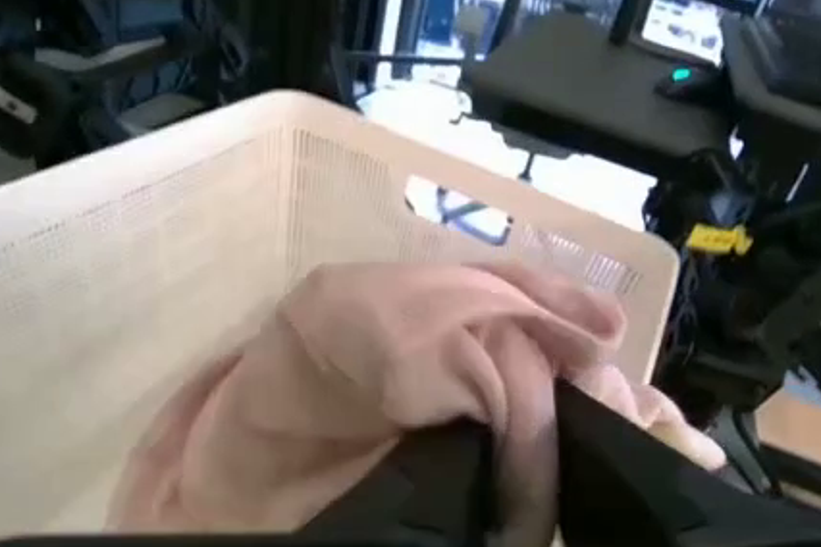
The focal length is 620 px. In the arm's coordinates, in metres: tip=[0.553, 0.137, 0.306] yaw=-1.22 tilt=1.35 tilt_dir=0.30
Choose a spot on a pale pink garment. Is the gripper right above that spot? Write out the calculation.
Pale pink garment: at (397, 347)
Where the gripper would land: (519, 407)
Offset right in the image: about -0.023 m
Offset up in the image: about -0.005 m, ignoring height (the point only appears above the landing spot because of the viewpoint)
Image right, in the arm's axes = (cos(yaw), sin(yaw)) = (cos(-1.22), sin(-1.22)) = (0.344, -0.939)
Image up, in the arm's axes = (-sin(yaw), cos(yaw)) = (0.939, 0.344)
Move = offset right * image right + offset up * image up = -0.023 * (0.344, -0.939) + (-0.005) * (0.939, 0.344) = (-0.013, 0.020) m
Target = tip + move = (0.553, 0.137) + (-0.013, 0.020) = (0.540, 0.157) m
Length of the move = sqrt((-0.013)^2 + 0.020^2) = 0.024 m
Lined up (within 0.02 m)? 0.024 >= 0.02, so no
